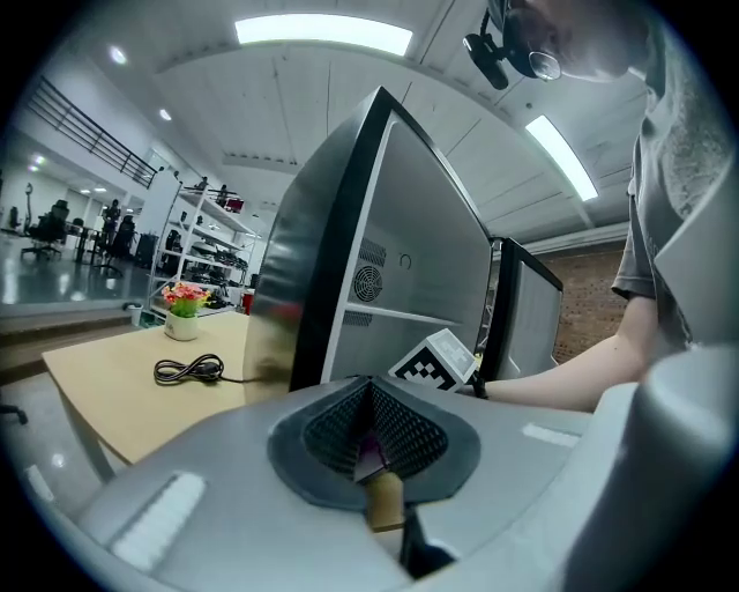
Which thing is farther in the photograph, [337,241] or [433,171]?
[433,171]

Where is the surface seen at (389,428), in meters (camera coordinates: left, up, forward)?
(-0.012, -0.074, 0.082)

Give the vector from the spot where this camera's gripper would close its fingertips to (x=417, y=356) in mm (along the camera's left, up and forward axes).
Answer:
(-44, -13, 65)

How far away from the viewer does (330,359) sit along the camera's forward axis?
0.394 ft

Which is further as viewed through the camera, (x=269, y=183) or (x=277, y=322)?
(x=269, y=183)

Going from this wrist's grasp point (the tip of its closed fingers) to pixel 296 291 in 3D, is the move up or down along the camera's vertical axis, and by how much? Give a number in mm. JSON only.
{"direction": "up", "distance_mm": 55}

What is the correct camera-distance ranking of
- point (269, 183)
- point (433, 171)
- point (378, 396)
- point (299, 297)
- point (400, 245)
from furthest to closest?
1. point (269, 183)
2. point (400, 245)
3. point (433, 171)
4. point (299, 297)
5. point (378, 396)

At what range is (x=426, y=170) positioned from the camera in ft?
0.642

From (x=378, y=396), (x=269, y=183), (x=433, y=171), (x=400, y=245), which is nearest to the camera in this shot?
(x=378, y=396)

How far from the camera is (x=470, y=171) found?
1770 millimetres

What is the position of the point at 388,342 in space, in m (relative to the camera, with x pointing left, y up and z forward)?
(-0.056, -0.134, 0.462)

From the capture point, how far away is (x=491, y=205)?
2244mm

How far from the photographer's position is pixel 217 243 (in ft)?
8.159

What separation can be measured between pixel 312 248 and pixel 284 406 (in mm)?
99

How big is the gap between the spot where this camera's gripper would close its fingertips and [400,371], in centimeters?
8.3

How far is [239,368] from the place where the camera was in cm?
40.6

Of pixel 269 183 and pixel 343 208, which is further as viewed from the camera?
pixel 269 183

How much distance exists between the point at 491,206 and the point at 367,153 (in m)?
3.168

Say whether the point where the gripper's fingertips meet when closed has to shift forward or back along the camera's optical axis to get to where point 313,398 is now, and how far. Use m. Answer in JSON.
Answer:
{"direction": "back", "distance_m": 0.031}

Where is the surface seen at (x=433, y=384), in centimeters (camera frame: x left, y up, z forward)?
(-6.7, -9.3, 16.1)

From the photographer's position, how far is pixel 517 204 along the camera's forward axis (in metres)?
1.960

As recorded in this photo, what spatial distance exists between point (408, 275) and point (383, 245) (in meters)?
0.123

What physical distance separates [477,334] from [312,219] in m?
0.404

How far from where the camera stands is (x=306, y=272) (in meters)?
0.119

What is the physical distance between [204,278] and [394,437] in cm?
340.7

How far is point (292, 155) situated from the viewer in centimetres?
211.4

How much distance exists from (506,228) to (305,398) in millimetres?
3913
